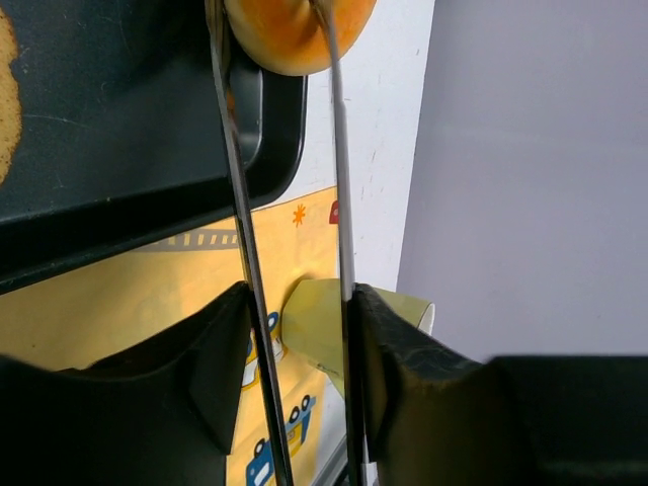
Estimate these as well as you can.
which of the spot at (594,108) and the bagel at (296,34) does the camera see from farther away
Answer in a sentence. From the camera's viewpoint, the farther of the spot at (594,108) and the bagel at (296,34) is the spot at (594,108).
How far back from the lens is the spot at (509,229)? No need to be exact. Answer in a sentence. The spot at (509,229) is at a depth of 60 centimeters.
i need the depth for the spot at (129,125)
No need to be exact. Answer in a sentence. Looking through the camera, the spot at (129,125) is about 17 centimeters away.
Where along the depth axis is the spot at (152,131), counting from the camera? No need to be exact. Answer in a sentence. Seen from the camera, the spot at (152,131) lies at a depth of 18 centimeters.
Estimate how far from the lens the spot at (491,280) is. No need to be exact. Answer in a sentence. The spot at (491,280) lies at roughly 64 centimeters from the camera.
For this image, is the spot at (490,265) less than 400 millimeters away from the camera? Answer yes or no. No
